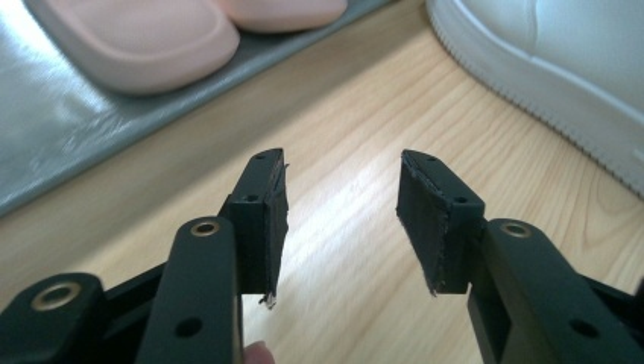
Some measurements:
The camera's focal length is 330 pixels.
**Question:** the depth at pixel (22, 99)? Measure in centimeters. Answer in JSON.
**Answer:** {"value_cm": 18.4}

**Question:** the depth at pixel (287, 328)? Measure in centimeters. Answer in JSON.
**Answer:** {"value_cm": 13.4}

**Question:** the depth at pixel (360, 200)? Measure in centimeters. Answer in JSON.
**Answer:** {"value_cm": 17.0}

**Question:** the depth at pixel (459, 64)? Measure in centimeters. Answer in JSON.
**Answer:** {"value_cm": 23.9}

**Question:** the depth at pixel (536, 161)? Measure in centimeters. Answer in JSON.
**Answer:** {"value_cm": 19.4}

